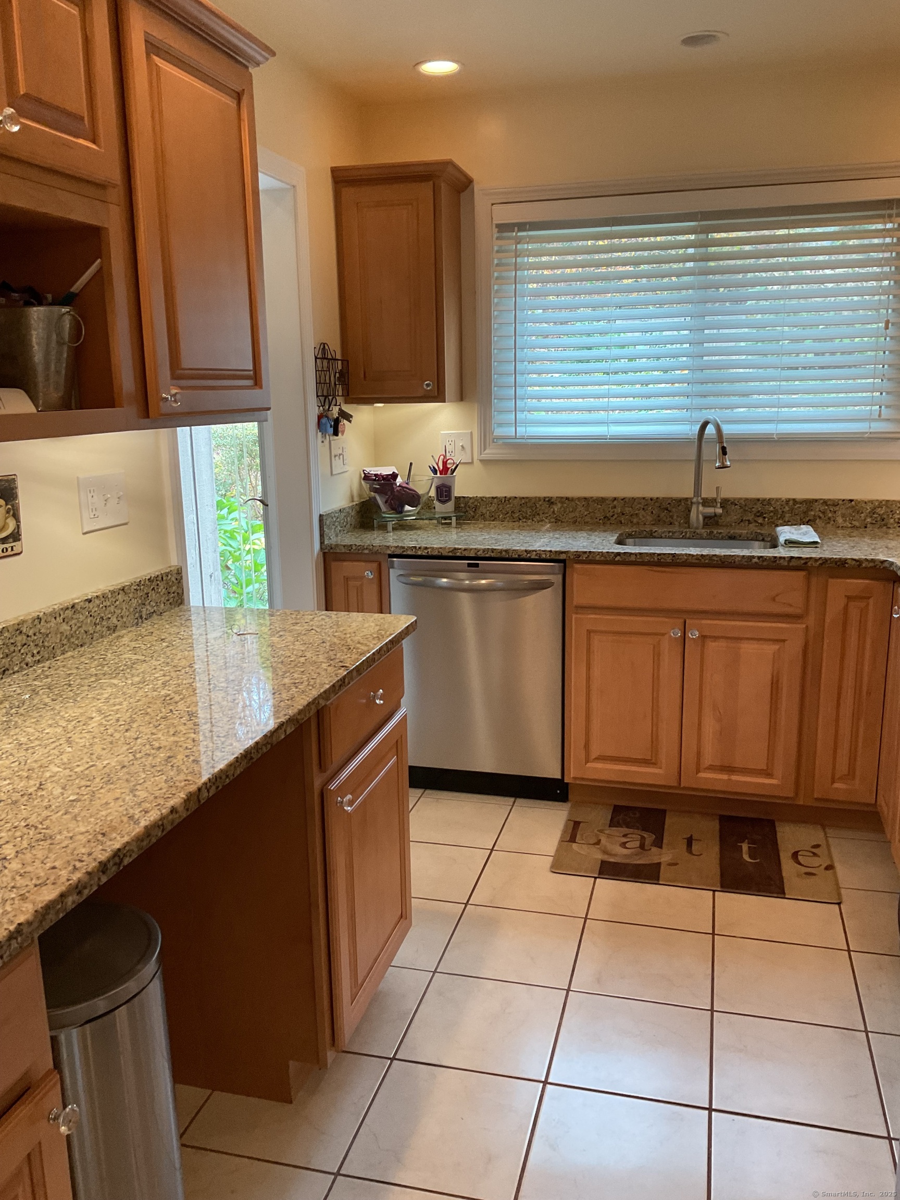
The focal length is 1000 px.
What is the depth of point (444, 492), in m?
3.694
